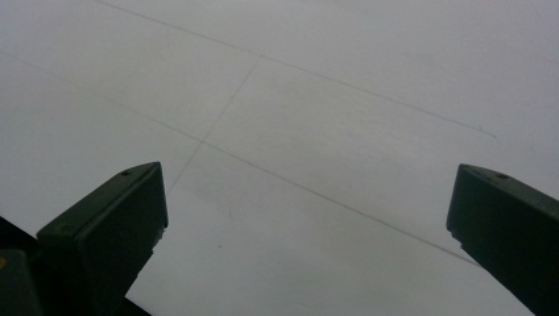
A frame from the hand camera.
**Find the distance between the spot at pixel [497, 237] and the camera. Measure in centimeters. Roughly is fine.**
7 centimeters

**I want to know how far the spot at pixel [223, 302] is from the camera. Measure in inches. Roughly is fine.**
7 inches

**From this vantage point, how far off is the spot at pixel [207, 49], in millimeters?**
253 millimeters

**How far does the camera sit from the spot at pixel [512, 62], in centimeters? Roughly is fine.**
23 centimeters

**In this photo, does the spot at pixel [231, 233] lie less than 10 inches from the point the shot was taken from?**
yep

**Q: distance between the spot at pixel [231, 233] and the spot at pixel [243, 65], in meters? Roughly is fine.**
0.14 meters

